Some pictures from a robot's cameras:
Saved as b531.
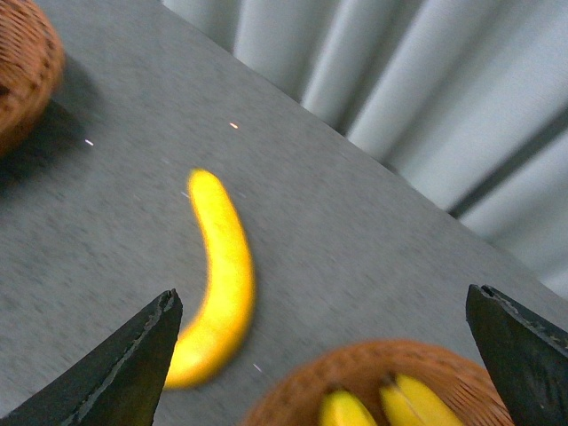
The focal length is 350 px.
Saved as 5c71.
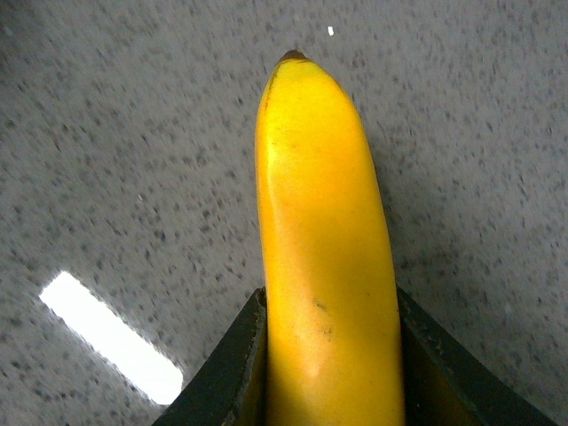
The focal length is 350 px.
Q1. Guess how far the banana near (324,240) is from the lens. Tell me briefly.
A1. Roughly 3.1 inches from the viewpoint.

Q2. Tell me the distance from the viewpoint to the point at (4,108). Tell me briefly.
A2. That's 5.1 inches.

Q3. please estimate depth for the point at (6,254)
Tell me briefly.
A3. 4.7 inches from the camera.

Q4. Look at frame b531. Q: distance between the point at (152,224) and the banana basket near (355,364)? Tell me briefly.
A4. ~8.1 inches

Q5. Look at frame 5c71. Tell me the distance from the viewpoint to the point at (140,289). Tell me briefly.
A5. That's 4.7 inches.

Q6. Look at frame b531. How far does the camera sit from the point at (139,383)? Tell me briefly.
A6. It's 3.2 inches away.

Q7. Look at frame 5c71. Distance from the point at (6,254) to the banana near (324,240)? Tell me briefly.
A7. 4.4 inches

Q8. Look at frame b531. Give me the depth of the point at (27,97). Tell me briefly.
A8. 10.8 inches or so.

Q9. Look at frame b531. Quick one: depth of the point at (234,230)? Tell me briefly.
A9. Approximately 11.4 inches.

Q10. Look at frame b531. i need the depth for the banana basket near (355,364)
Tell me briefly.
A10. Depth: 8.8 inches.

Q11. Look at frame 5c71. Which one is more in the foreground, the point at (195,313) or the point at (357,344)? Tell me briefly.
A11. The point at (357,344) is the nearer one.

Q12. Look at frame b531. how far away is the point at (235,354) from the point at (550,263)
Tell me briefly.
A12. Looks like 15.1 inches.

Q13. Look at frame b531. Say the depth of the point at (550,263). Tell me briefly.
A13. 16.3 inches.

